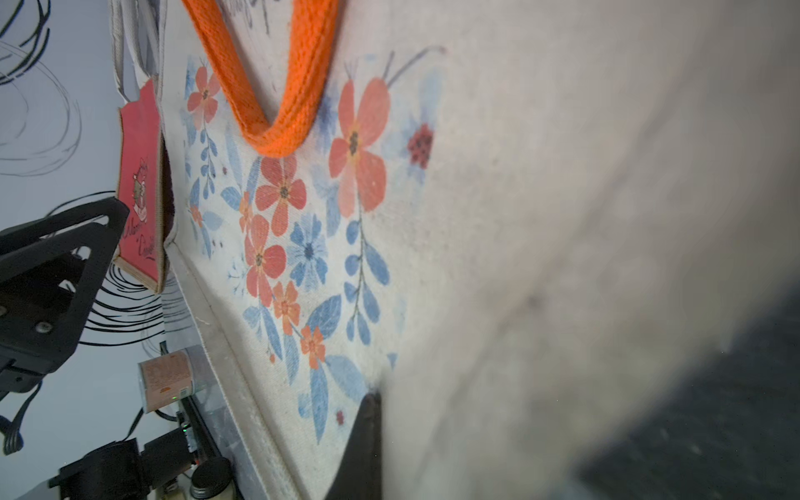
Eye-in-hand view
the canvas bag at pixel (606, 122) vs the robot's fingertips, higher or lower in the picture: higher
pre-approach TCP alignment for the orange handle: left by 4.9cm, up by 7.3cm
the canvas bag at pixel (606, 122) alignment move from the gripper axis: right by 3.4cm, up by 8.5cm
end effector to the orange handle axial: 5.7cm
